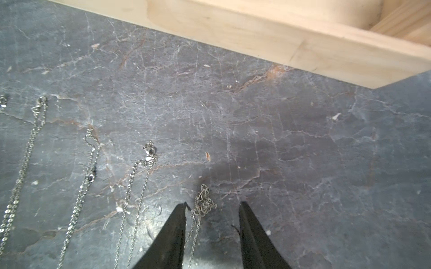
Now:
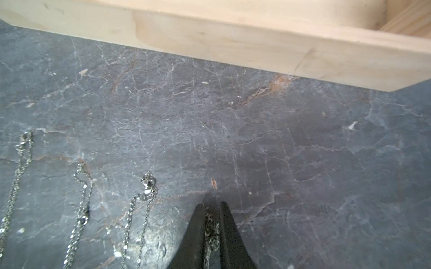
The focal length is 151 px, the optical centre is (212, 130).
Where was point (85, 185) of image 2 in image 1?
[93, 148]
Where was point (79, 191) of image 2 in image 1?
[87, 153]
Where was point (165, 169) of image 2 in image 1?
[165, 140]
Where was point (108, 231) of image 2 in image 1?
[111, 189]
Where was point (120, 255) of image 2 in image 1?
[121, 210]
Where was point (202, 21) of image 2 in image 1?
[208, 6]
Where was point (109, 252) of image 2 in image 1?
[112, 206]
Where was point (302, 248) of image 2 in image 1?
[279, 218]
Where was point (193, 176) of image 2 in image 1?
[190, 148]
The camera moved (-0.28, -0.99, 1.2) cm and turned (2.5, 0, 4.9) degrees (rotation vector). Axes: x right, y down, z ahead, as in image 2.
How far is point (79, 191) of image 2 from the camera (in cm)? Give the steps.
Match in image 1: (87, 153)
Lens distortion: small
Corrected for the turn = (87, 153) rotated by (-2.5, 0, -4.9) degrees = (89, 171)
Shift in y = 171 − 191 = -20 px
Pixels from centre = 171 − 130 = 41 px
Depth = (focal length × move down − pixels from centre × move ahead) ÷ shift = (151 × (-0.99) − 41 × 1.2) ÷ (-20) = (-149.49 − 49.2) ÷ (-20) = -198.69 ÷ (-20) = 9.9 cm
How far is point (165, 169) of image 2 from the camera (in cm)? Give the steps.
Match in image 1: (165, 140)
Lens distortion: small
Corrected for the turn = (165, 140) rotated by (-2.5, 0, -4.9) degrees = (166, 151)
Shift in y = 151 − 169 = -18 px
Pixels from centre = 151 − 130 = 21 px
Depth = (focal length × move down − pixels from centre × move ahead) ÷ shift = (151 × (-0.99) − 21 × 1.2) ÷ (-18) = (-149.49 − 25.2) ÷ (-18) = -174.69 ÷ (-18) = 9.7 cm
